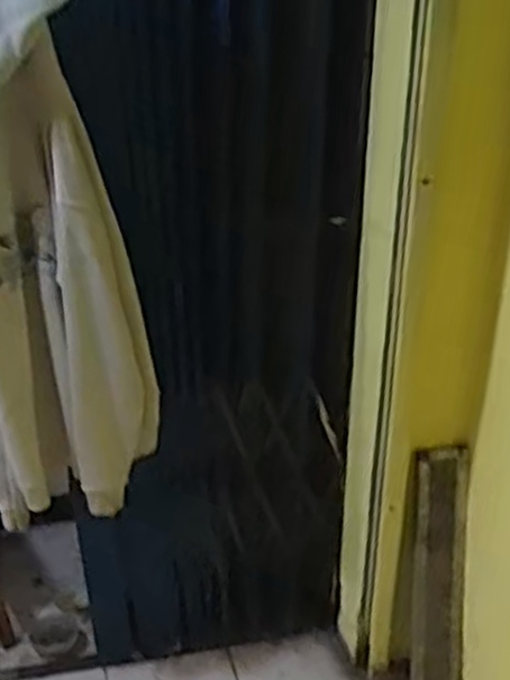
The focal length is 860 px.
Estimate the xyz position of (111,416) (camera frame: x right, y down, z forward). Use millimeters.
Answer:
(-270, 145, 1597)

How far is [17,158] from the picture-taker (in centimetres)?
135.7

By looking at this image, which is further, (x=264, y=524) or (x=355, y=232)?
(x=264, y=524)

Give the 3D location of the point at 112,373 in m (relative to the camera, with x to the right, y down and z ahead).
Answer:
(-0.263, 0.061, 1.576)

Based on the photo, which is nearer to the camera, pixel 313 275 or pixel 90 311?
pixel 90 311

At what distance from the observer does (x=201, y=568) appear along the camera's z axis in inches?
77.78

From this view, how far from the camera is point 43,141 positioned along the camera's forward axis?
1.371 meters

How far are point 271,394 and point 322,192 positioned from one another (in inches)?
16.88

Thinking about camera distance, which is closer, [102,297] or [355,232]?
[102,297]

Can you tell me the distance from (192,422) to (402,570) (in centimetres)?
56.1

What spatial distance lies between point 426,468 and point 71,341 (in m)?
0.761

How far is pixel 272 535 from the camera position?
197.2 cm

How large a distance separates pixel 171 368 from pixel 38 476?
1.117 feet

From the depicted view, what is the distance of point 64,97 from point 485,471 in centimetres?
104.0

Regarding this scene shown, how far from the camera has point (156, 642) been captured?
202.5 cm

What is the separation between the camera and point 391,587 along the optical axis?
1.864 meters

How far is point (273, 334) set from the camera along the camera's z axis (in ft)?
5.798

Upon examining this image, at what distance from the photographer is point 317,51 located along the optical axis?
1.568 meters

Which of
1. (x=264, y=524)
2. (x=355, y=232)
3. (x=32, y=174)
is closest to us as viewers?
(x=32, y=174)

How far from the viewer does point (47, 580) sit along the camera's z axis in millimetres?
2218

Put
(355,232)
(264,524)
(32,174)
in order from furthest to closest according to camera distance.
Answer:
(264,524)
(355,232)
(32,174)

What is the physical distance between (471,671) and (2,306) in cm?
125.8

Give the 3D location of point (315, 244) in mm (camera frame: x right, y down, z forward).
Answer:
(113, -182, 1712)
